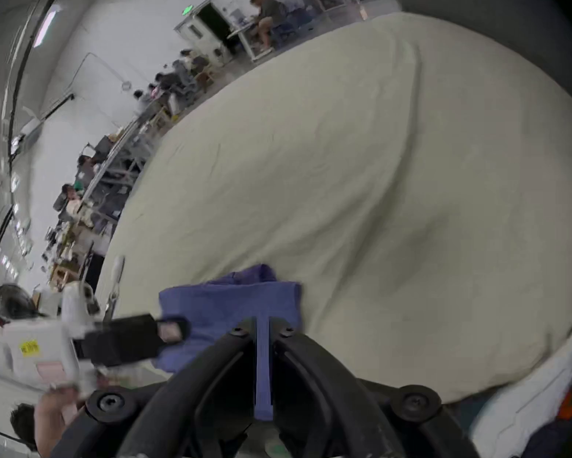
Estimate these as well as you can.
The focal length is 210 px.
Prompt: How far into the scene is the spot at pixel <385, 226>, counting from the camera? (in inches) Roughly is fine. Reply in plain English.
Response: The z-distance from the camera to the spot at pixel <385, 226> is 10 inches.

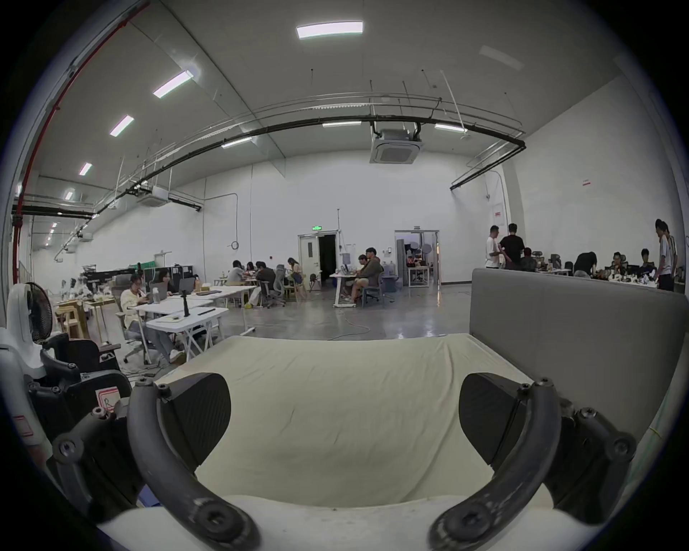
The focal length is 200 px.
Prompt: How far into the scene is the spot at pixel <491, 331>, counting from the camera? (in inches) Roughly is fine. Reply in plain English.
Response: The z-distance from the camera to the spot at pixel <491, 331> is 41 inches.

